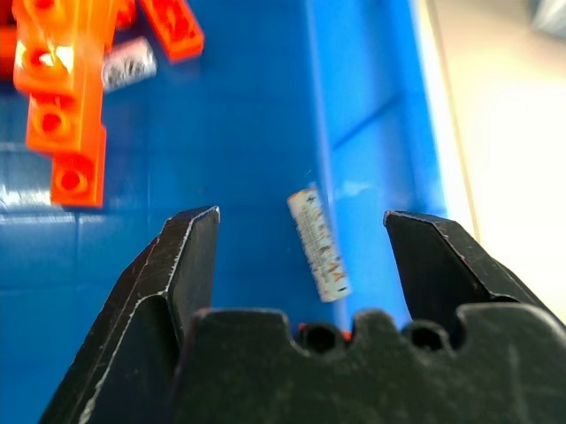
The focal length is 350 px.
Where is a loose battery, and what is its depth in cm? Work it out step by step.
Location: (318, 243)
Edges: (300, 191), (338, 300)
Apparent size = sqrt((338 - 300)**2 + (300 - 191)**2) = 115 px
True size ~ 5.0 cm
Depth = focal length * true size / apparent size = 350 * 5.0 / 115 = 15.2 cm
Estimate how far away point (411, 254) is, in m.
0.089
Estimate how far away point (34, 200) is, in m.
0.131
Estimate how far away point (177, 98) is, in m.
0.154
